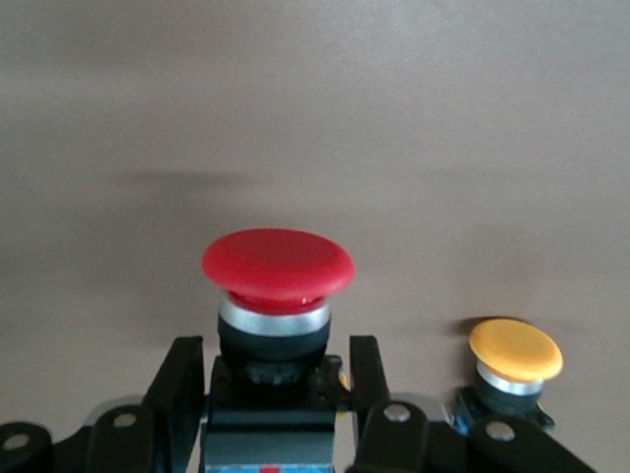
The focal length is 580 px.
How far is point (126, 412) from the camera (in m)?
0.12
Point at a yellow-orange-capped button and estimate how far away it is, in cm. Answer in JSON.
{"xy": [512, 348], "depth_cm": 24.5}
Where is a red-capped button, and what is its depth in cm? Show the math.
Pixel: (276, 272)
Edges: (203, 271), (353, 271)
Size in pixels = 353 - 203 = 150 px
Real size: about 3.6 cm
Depth = focal length * real size / size in pixels = 580 * 3.6 / 150 = 13.9 cm
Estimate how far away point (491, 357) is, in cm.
24.2
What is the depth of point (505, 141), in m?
0.24
